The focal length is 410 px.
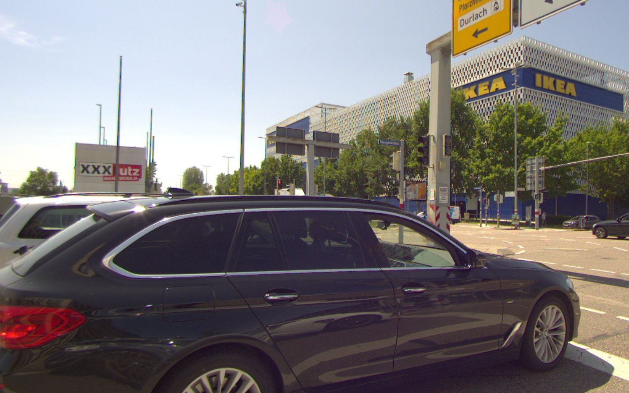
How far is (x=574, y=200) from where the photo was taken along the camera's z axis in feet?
237

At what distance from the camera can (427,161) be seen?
36.7ft

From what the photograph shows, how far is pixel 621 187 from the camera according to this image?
56.4m

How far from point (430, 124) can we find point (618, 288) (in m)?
5.98

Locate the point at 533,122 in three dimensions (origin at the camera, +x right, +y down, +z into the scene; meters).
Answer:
(27.37, -8.91, 50.24)

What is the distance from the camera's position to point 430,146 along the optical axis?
11283 millimetres

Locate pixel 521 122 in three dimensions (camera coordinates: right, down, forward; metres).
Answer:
(25.92, -8.88, 50.46)

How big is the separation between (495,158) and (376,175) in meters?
23.5

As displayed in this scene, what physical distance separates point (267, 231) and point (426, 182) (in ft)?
30.8

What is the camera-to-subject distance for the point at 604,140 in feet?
164

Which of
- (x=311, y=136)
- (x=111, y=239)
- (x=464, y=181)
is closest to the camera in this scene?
(x=111, y=239)

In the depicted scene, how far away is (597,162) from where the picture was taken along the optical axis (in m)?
53.1

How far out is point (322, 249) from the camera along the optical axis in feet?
12.5

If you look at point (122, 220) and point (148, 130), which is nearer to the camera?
point (122, 220)

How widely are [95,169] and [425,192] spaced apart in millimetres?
30451

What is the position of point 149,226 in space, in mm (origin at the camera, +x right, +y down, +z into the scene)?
(-910, 161, 2348)

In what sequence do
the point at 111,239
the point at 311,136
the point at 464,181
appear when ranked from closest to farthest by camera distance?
the point at 111,239 < the point at 311,136 < the point at 464,181

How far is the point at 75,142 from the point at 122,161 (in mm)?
3545

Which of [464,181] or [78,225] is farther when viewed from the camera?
[464,181]

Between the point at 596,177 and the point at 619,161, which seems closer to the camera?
the point at 619,161

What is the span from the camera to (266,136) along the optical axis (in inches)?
1065

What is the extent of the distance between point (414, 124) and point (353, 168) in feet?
59.4

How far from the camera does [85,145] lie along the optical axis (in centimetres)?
3364
